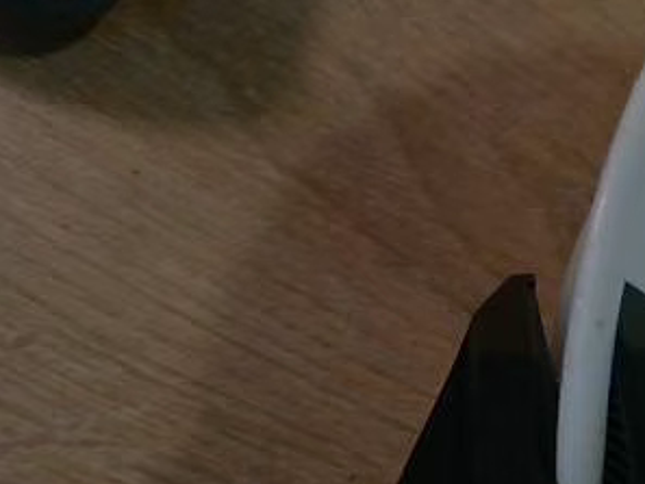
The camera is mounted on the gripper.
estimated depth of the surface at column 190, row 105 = 13 cm
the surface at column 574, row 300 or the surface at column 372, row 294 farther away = the surface at column 372, row 294
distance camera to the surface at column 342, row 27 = 14 cm
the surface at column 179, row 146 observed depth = 13 cm
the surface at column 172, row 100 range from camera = 13 cm
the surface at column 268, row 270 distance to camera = 13 cm
